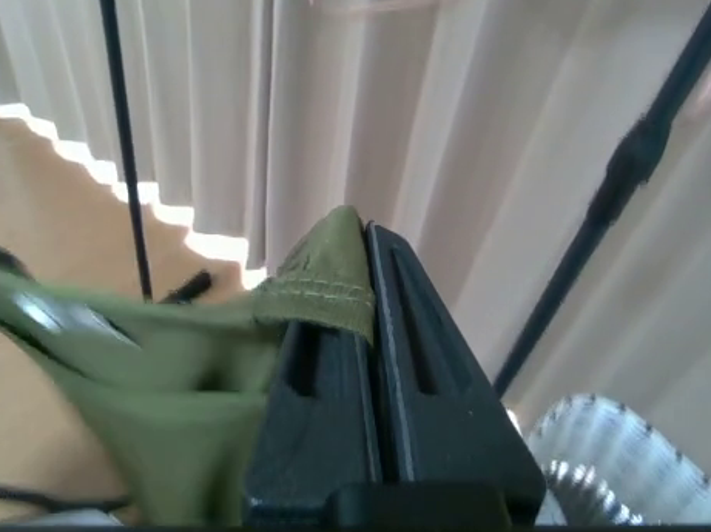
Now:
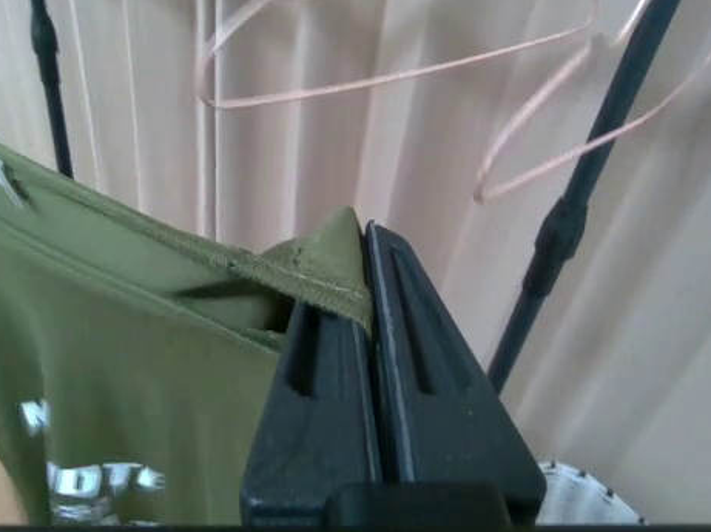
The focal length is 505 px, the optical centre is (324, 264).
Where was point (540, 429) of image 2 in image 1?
[584, 364]
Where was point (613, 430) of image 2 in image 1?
[660, 368]
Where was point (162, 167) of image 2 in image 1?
[216, 88]
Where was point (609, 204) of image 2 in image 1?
[688, 132]
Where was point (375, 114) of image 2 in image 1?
[441, 32]
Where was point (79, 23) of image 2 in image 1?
out of view
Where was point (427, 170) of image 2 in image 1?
[492, 93]
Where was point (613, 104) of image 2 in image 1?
out of view
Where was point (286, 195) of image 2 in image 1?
[341, 118]
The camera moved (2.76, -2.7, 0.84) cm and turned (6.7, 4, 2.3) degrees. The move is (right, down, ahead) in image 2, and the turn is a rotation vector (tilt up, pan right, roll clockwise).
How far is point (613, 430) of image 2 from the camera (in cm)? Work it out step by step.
Match in image 1: (660, 368)
Lens distortion: small
Without the rotation = (660, 368) rotated by (-6.7, -4, -2.3) degrees = (625, 412)
Disparity in y = 412 - 430 = -18 px
Pixels from centre = 412 - 264 = 148 px
Depth = (focal length * move down - pixels from centre * move ahead) / disparity = (505 * (-2.7) - 148 * 0.84) / (-18) = (-1363.5 - 124.32) / (-18) = -1487.82 / (-18) = 82.7 cm
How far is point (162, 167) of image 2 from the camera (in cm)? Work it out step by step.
Match in image 1: (216, 88)
Lens distortion: small
Without the rotation = (216, 88) rotated by (-6.7, -4, -2.3) degrees = (177, 154)
Disparity in x = 177 - 162 = 15 px
Pixels from centre = 177 - 324 = -147 px
Depth = (focal length * move right - pixels from centre * move ahead) / disparity = (505 * 2.76 - (-147) * 0.84) / 15 = (1393.8 - (-123.48)) / 15 = 1517.28 / 15 = 101.2 cm
